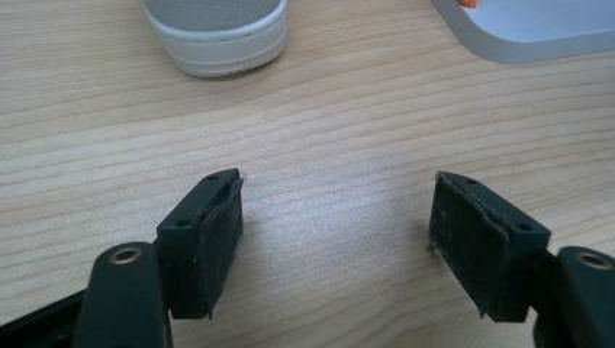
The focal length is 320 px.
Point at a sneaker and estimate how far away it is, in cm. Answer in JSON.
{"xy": [222, 35], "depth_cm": 12.2}
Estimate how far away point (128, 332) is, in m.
0.044
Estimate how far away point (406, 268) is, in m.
0.102
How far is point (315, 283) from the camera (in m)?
0.099
